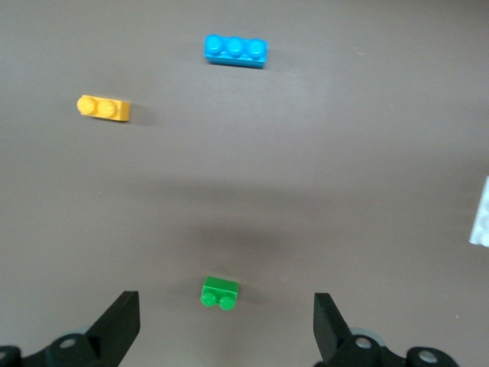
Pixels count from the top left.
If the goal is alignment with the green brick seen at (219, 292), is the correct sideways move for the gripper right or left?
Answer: left
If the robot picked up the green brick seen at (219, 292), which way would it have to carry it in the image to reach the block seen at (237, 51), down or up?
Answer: up
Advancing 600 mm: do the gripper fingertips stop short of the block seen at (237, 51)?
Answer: No
